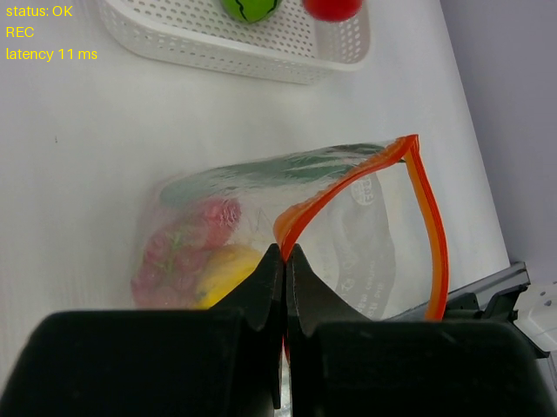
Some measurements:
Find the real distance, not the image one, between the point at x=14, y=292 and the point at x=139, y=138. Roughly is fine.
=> 180 mm
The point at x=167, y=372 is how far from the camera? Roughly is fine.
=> 31 mm
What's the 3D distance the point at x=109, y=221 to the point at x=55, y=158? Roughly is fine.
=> 76 mm
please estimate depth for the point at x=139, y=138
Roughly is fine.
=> 357 mm
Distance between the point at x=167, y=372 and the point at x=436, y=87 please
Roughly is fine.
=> 757 mm
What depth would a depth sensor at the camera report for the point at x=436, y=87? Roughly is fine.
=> 669 mm
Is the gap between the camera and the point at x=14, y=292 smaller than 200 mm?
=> nope
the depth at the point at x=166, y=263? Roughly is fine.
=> 307 mm
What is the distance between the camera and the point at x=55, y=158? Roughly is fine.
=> 314 mm
